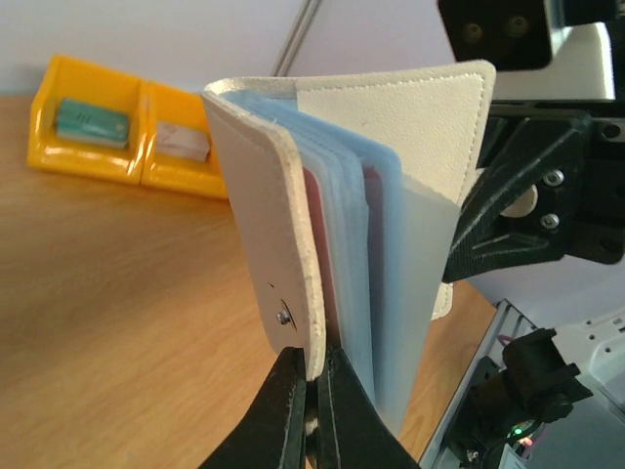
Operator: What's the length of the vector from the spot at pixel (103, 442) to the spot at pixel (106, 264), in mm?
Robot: It's about 183 mm.
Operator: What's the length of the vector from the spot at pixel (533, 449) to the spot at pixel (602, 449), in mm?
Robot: It's about 164 mm.
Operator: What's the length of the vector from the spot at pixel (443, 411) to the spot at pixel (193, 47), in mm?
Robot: It's about 738 mm.
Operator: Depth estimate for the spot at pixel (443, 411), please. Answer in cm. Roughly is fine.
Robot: Around 50 cm.
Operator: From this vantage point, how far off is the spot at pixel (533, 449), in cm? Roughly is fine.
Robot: Estimated at 52 cm.
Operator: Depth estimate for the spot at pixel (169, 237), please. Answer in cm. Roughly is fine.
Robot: 48 cm.
